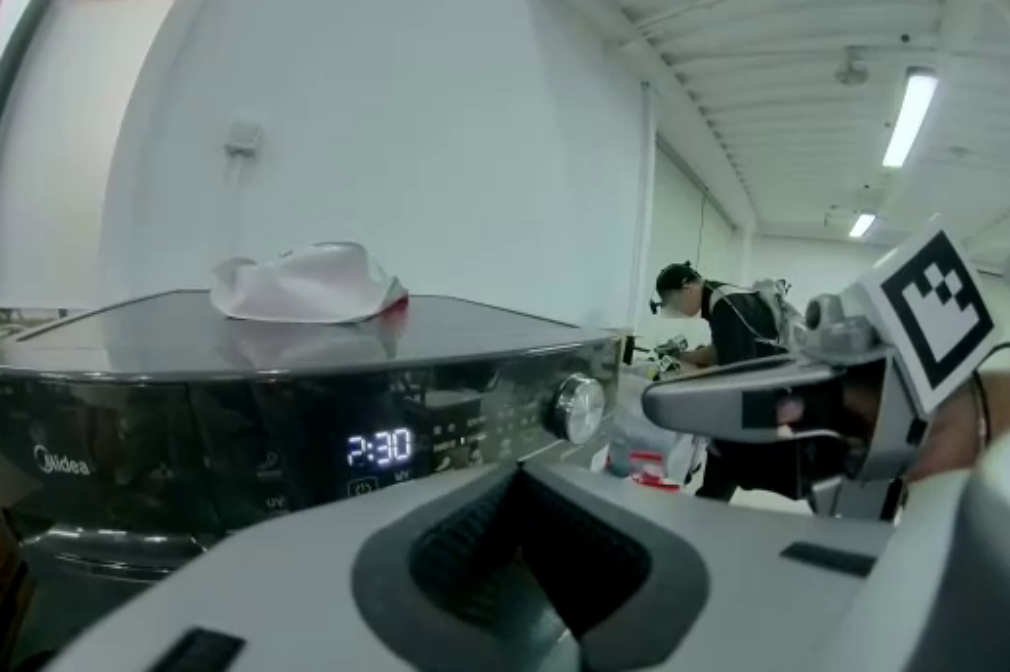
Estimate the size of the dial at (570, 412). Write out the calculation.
Real span ≈ 6.1 cm
Endpoints: (558, 438), (589, 377)
Apparent span = √((589 − 558)² + (438 − 377)²) = 68 px
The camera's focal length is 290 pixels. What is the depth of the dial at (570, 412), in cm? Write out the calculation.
Distance from the camera = focal length × real span / apparent span = 290 × 6.1 / 68 = 26.0 cm
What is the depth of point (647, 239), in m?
1.742
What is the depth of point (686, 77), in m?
1.631
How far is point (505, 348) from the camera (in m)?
0.226
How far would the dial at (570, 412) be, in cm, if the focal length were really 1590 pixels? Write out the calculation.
Distance from the camera = focal length × real span / apparent span = 1590 × 6.1 / 68 = 142.6 cm
